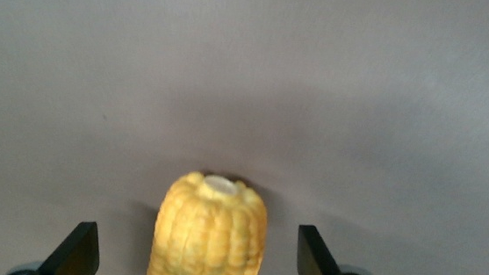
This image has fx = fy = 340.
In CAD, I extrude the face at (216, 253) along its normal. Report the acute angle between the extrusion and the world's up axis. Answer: 21 deg
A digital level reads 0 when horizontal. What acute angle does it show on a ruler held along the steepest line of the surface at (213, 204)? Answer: 59 deg
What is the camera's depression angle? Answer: 74 deg
